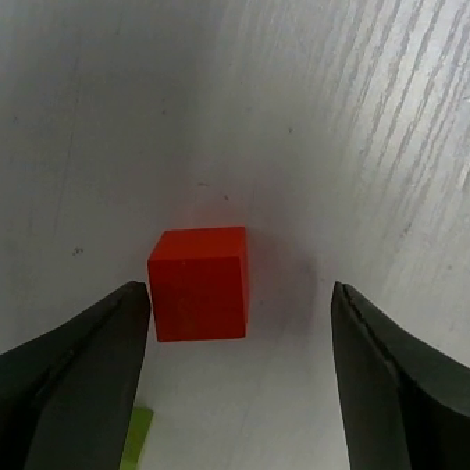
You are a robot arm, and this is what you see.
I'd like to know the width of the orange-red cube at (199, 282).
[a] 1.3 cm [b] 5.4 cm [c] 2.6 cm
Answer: c
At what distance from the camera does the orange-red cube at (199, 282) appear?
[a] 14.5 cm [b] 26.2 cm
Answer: a
